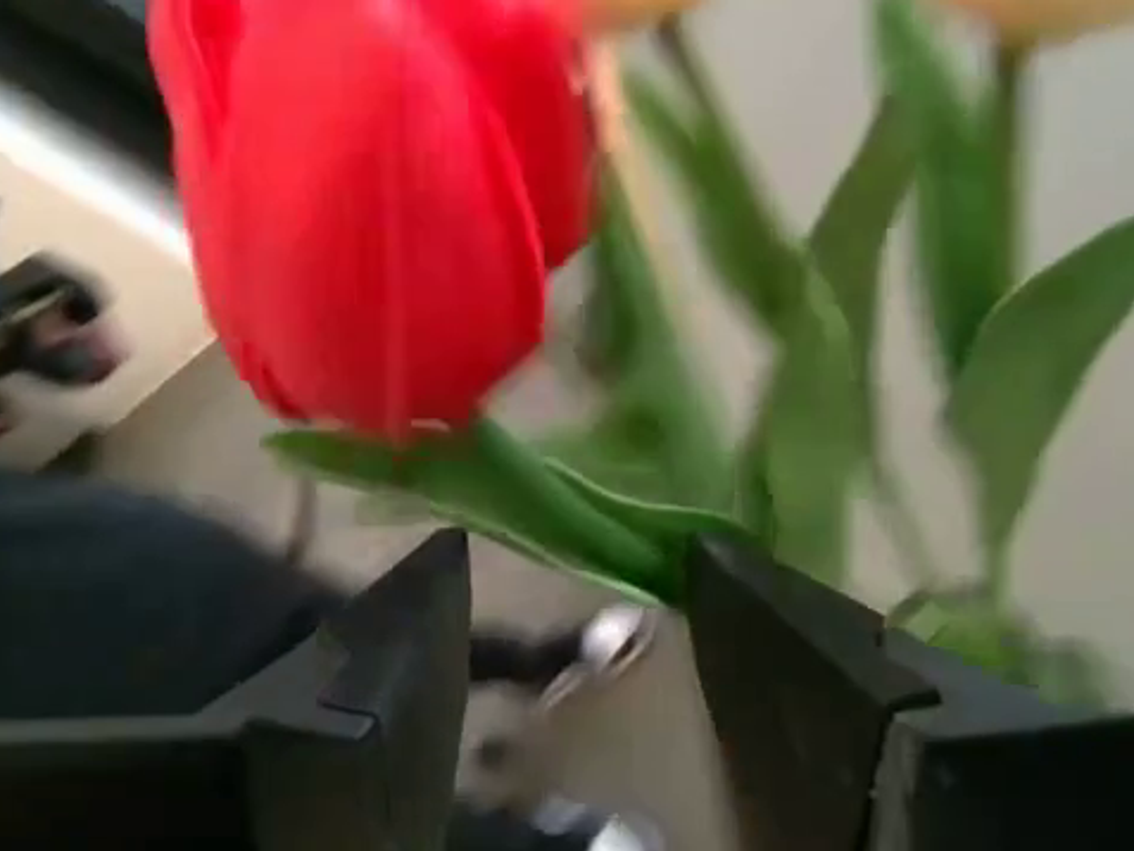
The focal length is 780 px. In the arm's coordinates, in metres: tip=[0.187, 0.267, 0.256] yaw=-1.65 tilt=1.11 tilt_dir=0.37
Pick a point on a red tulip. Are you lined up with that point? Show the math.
Red tulip: at (369, 203)
Spot straight below the gripper: (1029, 789)
Error right in the picture: about 0.009 m, after correcting for the viewing angle (in raw pixels, the point is left of the landing spot)
Error up in the picture: about 0.021 m
Picture right, in the arm's axes = (cos(yaw), sin(yaw)) = (cos(-1.65), sin(-1.65)) = (-0.079, -0.997)
Picture up, in the arm's axes = (-sin(yaw), cos(yaw)) = (0.997, -0.079)
Move = error right * picture right + error up * picture up = 0.009 * (-0.079, -0.997) + 0.021 * (0.997, -0.079) = (0.020, -0.011) m
New position = tip + move = (0.187, 0.267) + (0.020, -0.011) = (0.207, 0.256) m
Length of the move = sqrt(0.020^2 + (-0.011)^2) = 0.023 m
Lined up (within 0.02 m)? 0.023 >= 0.02, so no
